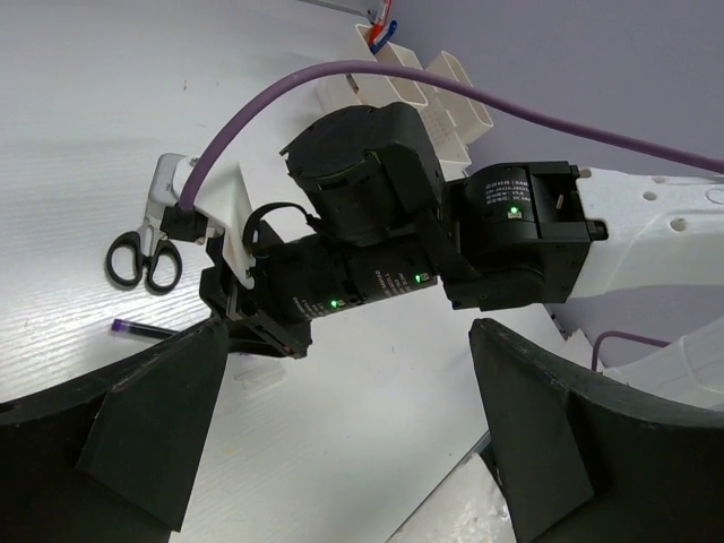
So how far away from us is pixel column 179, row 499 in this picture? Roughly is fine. 11 centimetres
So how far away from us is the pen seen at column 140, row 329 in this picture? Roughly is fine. 34 centimetres
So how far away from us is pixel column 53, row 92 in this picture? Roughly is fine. 39 centimetres
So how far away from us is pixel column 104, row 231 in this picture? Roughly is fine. 36 centimetres
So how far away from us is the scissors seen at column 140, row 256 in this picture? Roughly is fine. 36 centimetres
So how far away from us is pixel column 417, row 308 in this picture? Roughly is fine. 55 centimetres
